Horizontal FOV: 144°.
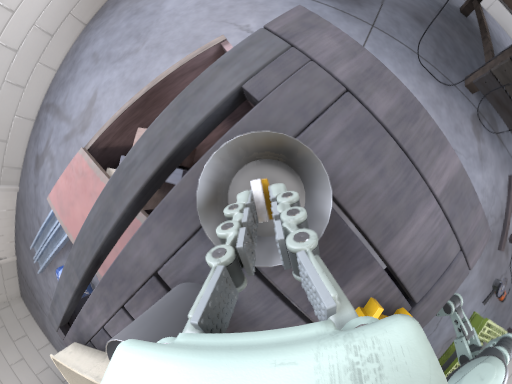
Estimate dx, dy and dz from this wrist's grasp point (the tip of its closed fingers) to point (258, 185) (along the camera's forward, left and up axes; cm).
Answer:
(0.9, 0.4, 1.9)

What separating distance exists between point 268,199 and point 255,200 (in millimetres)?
11

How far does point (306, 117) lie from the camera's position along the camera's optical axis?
197mm

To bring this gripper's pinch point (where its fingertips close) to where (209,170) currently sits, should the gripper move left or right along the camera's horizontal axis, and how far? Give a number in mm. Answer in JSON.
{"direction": "left", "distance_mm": 45}

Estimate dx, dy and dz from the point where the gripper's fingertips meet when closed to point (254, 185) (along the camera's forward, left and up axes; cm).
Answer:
(0.9, 0.7, 1.9)

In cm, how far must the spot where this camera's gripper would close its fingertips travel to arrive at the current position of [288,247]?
6.2

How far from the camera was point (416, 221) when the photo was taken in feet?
0.594

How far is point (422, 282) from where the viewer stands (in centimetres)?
17.7

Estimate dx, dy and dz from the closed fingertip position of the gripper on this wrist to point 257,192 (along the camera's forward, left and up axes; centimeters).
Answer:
(0.9, 0.5, 1.3)

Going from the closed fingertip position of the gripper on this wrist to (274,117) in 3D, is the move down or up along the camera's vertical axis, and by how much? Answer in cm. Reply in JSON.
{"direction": "up", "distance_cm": 9.1}

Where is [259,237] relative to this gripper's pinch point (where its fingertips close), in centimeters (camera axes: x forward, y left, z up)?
(5.1, 0.2, -3.2)

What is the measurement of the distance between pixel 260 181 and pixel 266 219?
0.030 meters

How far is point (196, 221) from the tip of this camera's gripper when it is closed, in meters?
0.095

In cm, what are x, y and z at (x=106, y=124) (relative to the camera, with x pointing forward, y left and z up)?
(42.5, 40.3, 18.2)

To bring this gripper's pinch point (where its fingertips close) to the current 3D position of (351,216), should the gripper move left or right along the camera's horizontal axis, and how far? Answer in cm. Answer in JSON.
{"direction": "right", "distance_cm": 9.2}

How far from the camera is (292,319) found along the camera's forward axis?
19.8cm

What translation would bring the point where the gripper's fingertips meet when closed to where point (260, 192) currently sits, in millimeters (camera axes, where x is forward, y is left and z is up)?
(8, 2, 13)

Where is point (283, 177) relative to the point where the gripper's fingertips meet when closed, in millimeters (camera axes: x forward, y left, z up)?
(50, -21, 28)

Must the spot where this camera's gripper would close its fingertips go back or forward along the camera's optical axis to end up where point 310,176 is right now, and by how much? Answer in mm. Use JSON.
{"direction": "forward", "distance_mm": 28}

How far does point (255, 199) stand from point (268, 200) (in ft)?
0.037
